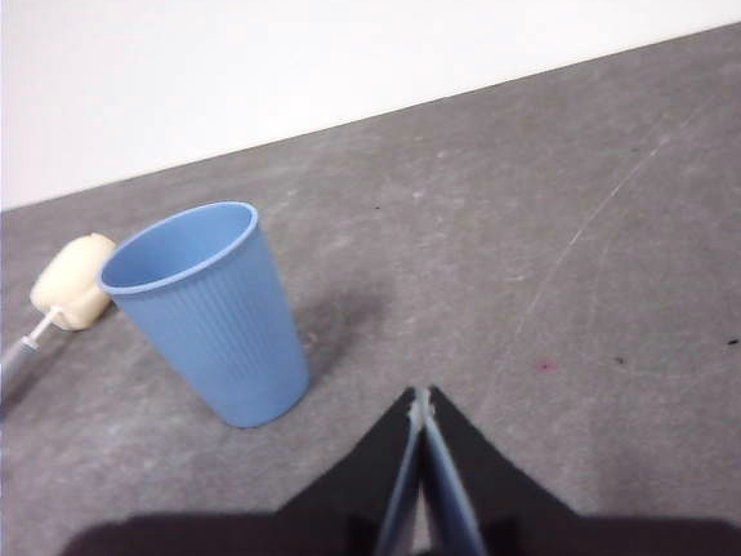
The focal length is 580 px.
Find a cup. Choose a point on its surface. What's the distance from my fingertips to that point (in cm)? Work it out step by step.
Where the fingertips would meet: pixel (421, 401), depth ≈ 13.4 cm
Cup: pixel (193, 279), depth ≈ 26.3 cm
Forward = object depth - fingertip depth = 26.3 - 13.4 = 12.9 cm
Right of the fingertips ≈ -10.3 cm
Down from the fingertips ≈ -3.1 cm
Total distance = sqrt(forward^2 + right^2 + down^2) = sqrt(12.9^2 + (-10.3)^2 + (-3.1)^2) = 16.8 cm
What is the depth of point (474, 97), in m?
0.70
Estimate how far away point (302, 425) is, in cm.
31.8
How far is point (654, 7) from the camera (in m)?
0.66
